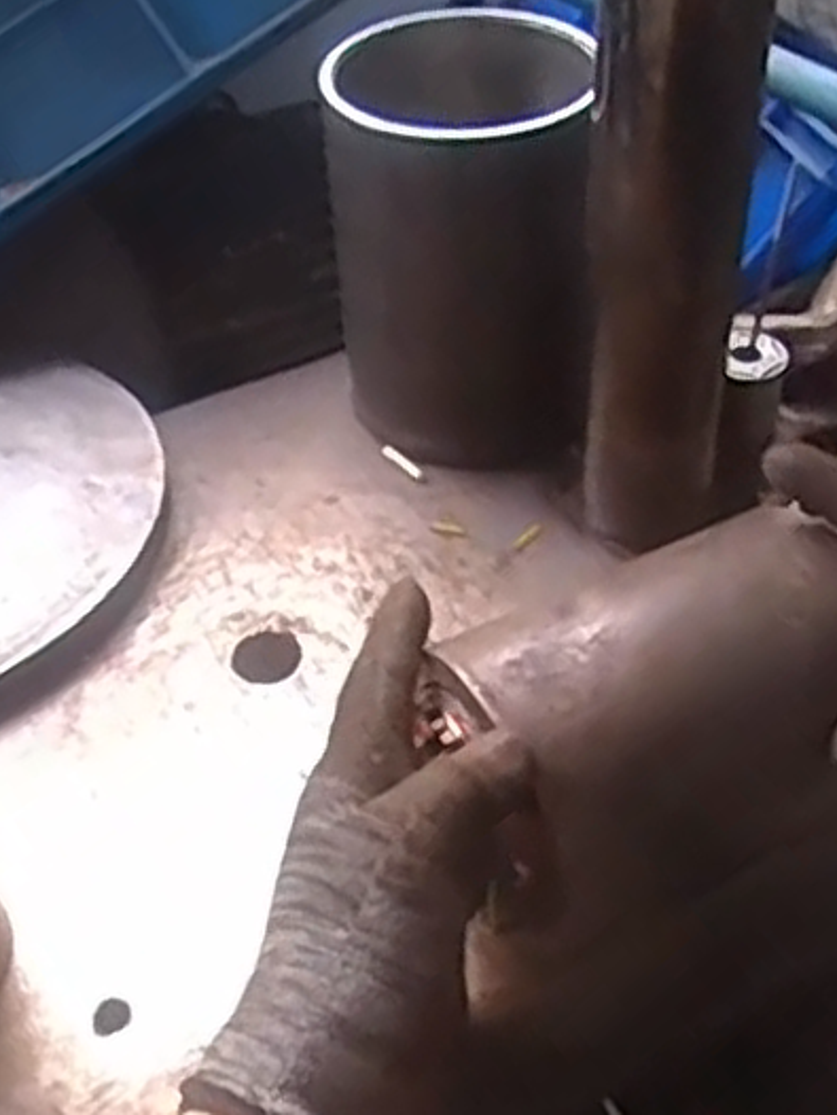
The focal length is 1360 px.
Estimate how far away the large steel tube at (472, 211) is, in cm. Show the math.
Edges: (461, 8), (461, 470)
Real size ≈ 22.7 cm
Size in pixels = 470 − 8 = 462 px
Distance from the camera = focal length × real size / size in pixels = 1360 × 22.7 / 462 = 66.8 cm
